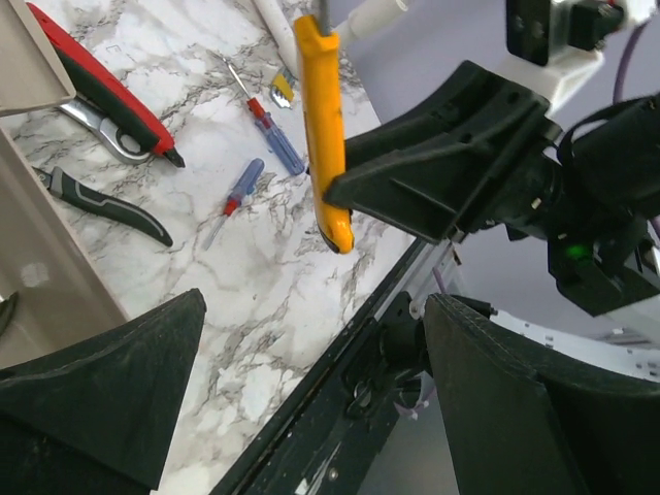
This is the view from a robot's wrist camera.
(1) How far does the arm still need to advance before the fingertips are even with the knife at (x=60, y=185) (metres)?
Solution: The knife at (x=60, y=185) is 0.150 metres ahead.
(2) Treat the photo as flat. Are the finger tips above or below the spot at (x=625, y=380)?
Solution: In the photo, the finger tips are above the spot at (x=625, y=380).
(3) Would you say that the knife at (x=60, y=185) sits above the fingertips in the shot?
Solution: Yes.
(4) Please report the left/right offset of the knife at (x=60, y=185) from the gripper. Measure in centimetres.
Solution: Something like 19.8 centimetres to the left.
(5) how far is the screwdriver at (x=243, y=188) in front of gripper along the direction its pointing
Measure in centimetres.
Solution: Around 24.7 centimetres to go.
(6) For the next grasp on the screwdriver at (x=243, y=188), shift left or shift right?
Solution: Left, that's it.
